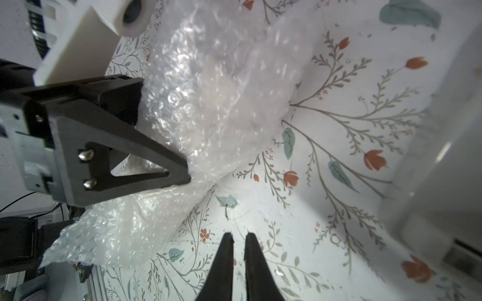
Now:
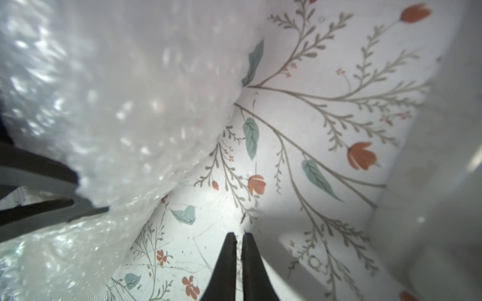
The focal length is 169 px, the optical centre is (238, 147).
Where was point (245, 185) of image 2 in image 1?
[281, 178]
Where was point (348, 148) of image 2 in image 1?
[365, 154]
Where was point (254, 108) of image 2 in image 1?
[292, 121]
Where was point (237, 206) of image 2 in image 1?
[273, 194]
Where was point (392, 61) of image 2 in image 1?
[399, 94]
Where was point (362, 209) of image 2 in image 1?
[374, 199]
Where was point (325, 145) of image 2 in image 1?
[347, 151]
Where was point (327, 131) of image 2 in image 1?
[349, 141]
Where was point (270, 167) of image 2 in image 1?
[303, 165]
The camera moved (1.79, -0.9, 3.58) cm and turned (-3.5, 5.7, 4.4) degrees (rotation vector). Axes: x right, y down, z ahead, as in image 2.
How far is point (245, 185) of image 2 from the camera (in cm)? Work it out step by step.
In image 1: (281, 178)
Lens distortion: small
With the camera's turn undone = (281, 178) rotated by (3.5, -5.7, -4.4) degrees = (265, 164)
Shift in y = 164 - 185 = -21 px
Pixels from centre = 164 - 147 = 17 px
Depth = (focal length * move down - pixels from centre * move ahead) / shift = (169 * (-0.9) - 17 * 3.58) / (-21) = (-152.1 - 60.86) / (-21) = -212.96 / (-21) = 10.1 cm
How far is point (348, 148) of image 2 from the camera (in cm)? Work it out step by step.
In image 1: (365, 154)
Lens distortion: small
With the camera's turn undone = (365, 154) rotated by (3.5, -5.7, -4.4) degrees = (340, 135)
Shift in y = 135 - 148 = -13 px
Pixels from centre = 135 - 147 = -12 px
Depth = (focal length * move down - pixels from centre * move ahead) / shift = (169 * (-0.9) - (-12) * 3.58) / (-13) = (-152.1 - (-42.96)) / (-13) = -109.14 / (-13) = 8.4 cm
